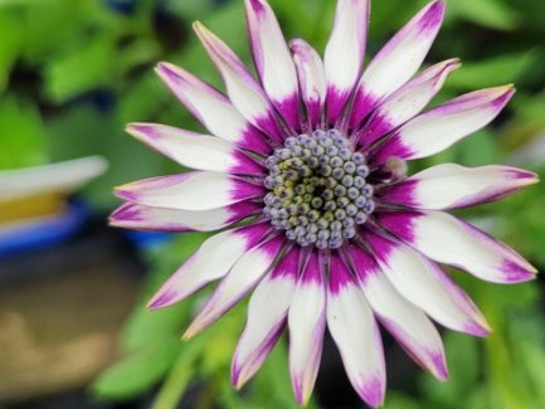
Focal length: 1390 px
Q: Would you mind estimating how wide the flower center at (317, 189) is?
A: ~1.4 cm
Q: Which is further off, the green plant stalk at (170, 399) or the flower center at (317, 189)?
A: the green plant stalk
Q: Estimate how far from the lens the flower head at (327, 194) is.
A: ~19.3 cm
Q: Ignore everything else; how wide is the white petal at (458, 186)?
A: ~0.6 cm
